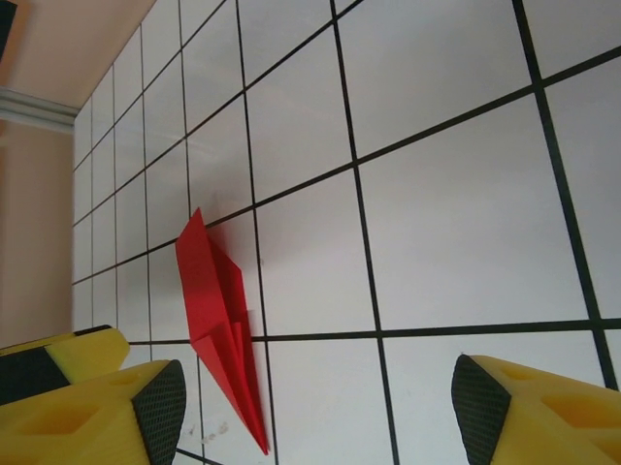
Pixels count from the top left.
| the surface at 439,46 vs the plane @ 218,329 farther | The plane @ 218,329 |
| the surface at 193,31 depth estimate | 38 cm |
| nearer item, the surface at 276,375 vs the surface at 202,294 | The surface at 276,375 |
